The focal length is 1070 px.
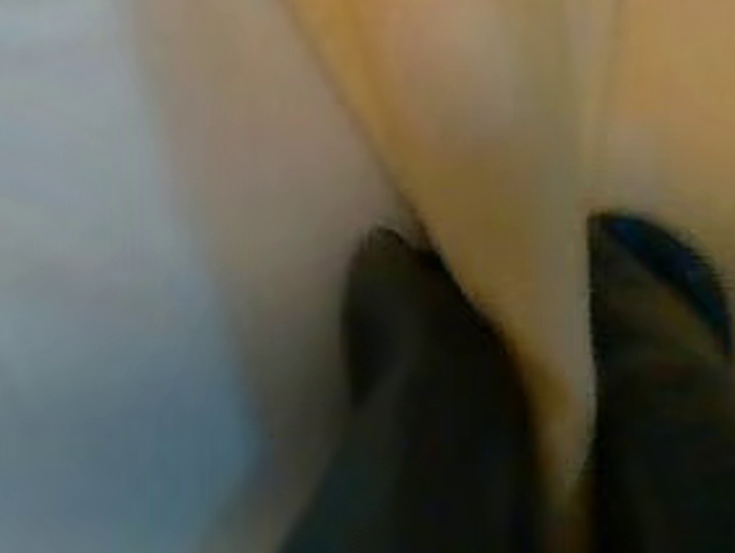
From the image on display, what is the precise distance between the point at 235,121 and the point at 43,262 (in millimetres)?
20

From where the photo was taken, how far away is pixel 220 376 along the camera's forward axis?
9.2 centimetres

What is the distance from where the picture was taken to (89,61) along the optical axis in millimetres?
91

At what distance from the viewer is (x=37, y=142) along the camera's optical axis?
91 mm

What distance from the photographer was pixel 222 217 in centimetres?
9.2

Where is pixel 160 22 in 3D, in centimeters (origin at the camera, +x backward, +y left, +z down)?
(-9.2, 1.8, -2.2)

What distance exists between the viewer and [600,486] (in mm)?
61

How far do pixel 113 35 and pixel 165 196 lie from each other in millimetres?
14

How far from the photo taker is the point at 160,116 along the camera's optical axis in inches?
3.61

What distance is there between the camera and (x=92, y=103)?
0.300ft

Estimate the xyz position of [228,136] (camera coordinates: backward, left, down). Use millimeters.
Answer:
(-92, 12, -12)

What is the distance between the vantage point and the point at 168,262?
91 millimetres
